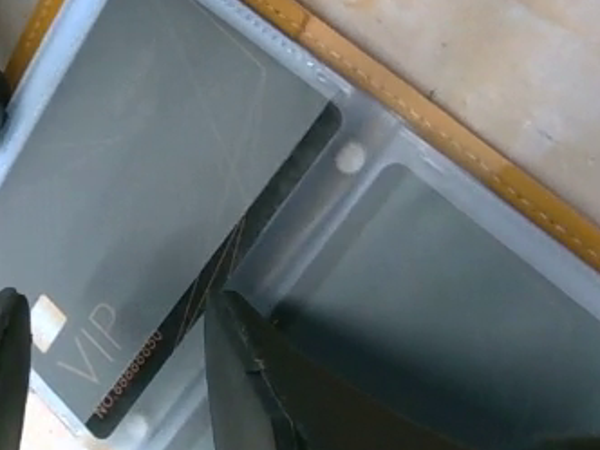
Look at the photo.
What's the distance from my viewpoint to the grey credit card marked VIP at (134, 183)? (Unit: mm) It's about 158 millimeters away.
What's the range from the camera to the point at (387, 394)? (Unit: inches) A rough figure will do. That's 6 inches.
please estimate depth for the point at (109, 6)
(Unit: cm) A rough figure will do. The depth is 16 centimeters.
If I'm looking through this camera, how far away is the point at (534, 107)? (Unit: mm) Depth: 139 millimeters.
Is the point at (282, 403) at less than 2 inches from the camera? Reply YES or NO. NO
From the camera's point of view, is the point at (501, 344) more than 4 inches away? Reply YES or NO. YES
